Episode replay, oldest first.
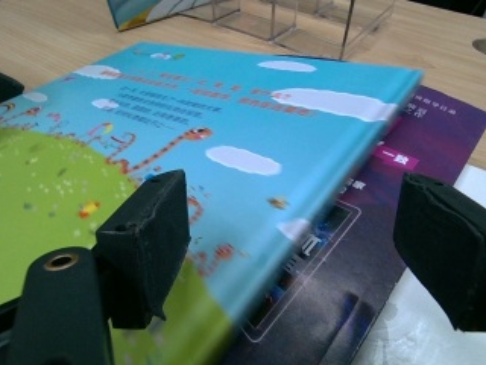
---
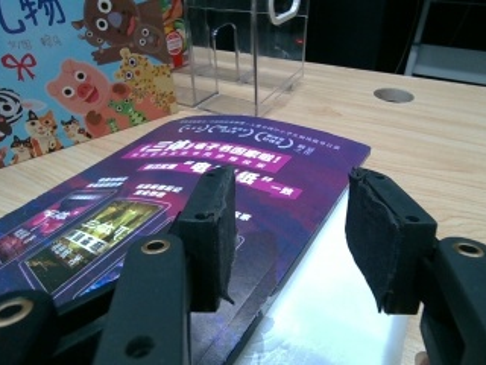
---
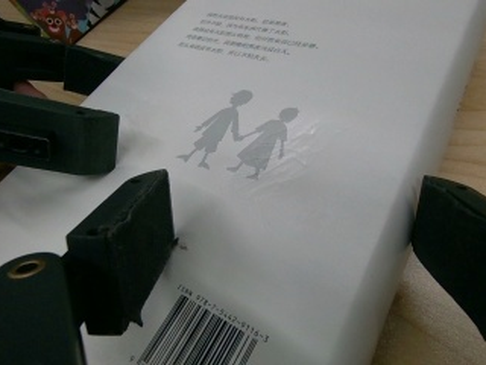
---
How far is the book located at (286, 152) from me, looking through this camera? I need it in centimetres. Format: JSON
{"answer_cm": 10.0}
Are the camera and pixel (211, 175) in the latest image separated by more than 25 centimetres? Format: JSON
{"answer": false}
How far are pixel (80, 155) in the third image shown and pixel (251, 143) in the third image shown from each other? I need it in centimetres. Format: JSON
{"answer_cm": 6.1}
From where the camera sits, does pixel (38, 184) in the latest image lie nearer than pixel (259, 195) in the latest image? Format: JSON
{"answer": false}
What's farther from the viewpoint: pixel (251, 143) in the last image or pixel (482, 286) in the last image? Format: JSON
{"answer": "pixel (251, 143) in the last image"}
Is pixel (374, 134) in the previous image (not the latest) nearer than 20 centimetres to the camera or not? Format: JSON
{"answer": false}
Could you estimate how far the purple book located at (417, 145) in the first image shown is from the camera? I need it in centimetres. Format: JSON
{"answer_cm": 16.9}
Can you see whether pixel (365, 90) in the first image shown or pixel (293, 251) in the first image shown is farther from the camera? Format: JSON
{"answer": "pixel (365, 90) in the first image shown"}
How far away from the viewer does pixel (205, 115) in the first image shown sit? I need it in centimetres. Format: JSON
{"answer_cm": 18.8}
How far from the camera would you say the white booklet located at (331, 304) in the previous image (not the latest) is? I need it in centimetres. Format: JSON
{"answer_cm": 13.6}
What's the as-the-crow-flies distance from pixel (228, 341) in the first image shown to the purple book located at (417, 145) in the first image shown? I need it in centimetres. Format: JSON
{"answer_cm": 14.3}
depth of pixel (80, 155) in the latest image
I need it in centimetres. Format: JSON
{"answer_cm": 11.9}
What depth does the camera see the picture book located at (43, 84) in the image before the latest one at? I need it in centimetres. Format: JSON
{"answer_cm": 29.3}
